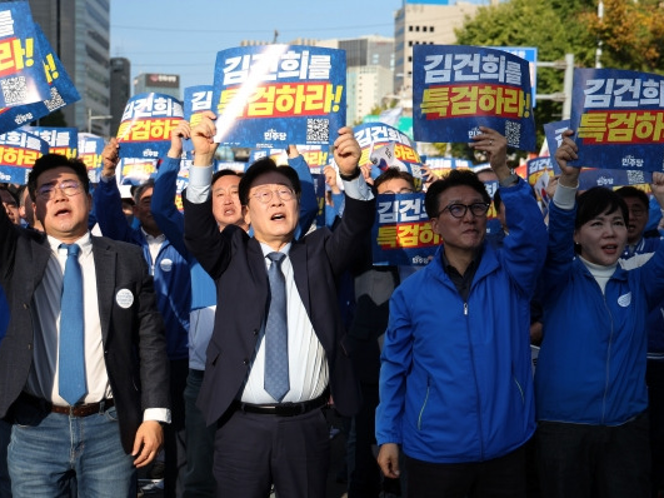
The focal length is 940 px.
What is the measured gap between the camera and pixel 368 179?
8246mm

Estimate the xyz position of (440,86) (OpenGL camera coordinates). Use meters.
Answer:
(0.62, 0.92, -5.41)

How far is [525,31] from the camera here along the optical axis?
34.0 metres

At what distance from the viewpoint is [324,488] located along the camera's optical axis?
425cm

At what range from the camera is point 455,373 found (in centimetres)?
400

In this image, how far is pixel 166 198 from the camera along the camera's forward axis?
499cm

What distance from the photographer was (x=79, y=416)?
389 cm

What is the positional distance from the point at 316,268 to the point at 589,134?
6.05 ft

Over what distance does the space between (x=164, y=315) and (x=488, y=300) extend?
252 centimetres

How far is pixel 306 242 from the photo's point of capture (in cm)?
451

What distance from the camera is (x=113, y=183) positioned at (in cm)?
592

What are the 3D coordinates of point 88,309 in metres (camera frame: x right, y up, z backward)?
(-1.03, -0.26, -3.97)

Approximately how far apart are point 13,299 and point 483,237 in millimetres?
2047

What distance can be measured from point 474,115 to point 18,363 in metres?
2.86

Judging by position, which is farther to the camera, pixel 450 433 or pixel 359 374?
pixel 359 374

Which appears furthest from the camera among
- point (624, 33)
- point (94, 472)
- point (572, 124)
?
point (624, 33)

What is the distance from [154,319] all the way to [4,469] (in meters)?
1.24

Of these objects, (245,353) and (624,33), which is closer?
(245,353)

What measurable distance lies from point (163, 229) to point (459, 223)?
1.82 meters

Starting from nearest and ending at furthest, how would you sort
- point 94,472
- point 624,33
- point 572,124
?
point 94,472
point 572,124
point 624,33

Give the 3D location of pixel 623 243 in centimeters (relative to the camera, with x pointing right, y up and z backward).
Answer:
(140, 3, -458)

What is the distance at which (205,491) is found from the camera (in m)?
5.29
